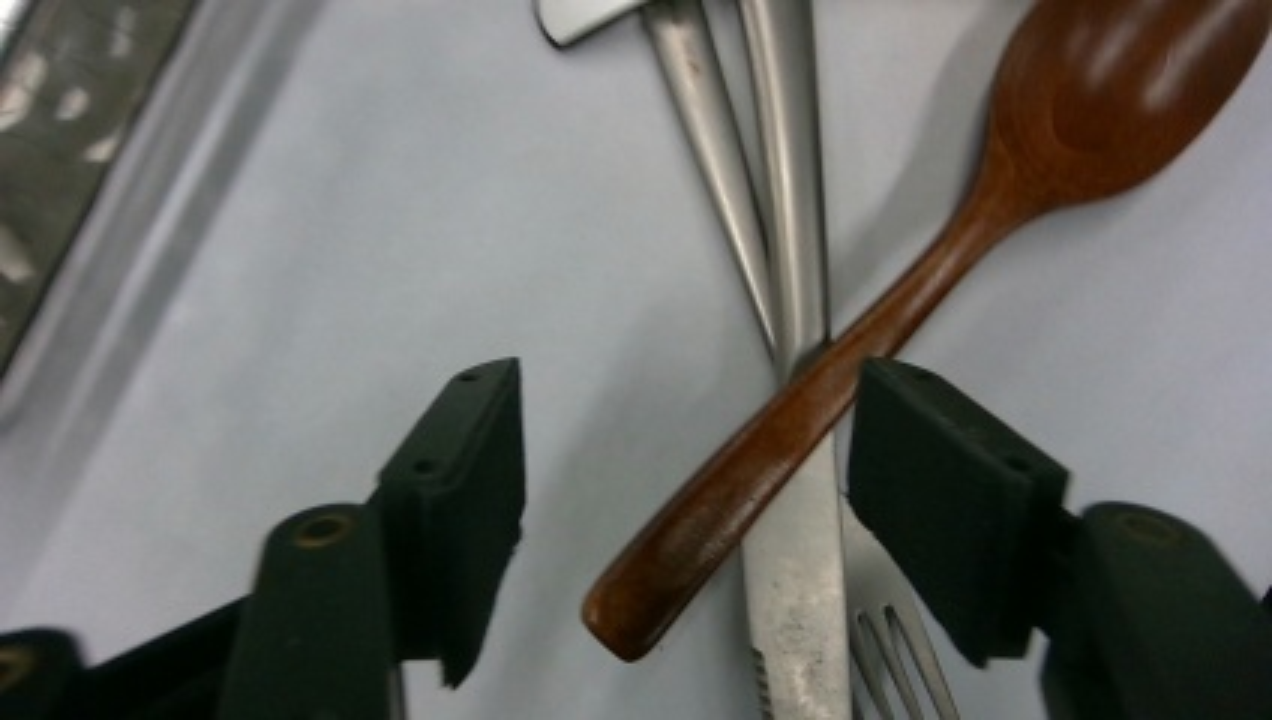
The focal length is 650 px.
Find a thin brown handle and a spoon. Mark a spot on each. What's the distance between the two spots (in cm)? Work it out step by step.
Thin brown handle: at (652, 580), depth ≈ 12.0 cm
Spoon: at (1120, 67), depth ≈ 11.9 cm
Gap in the image plane ≈ 12.8 cm
Depth gap = 12.0 - 11.9 = 0.1 cm
Distance = √(gap in the image plane² + depth gap²) = √(12.8² + 0.1²) = 12.8 cm
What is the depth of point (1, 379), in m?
0.144
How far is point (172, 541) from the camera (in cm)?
14.7
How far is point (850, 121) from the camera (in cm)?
14.0
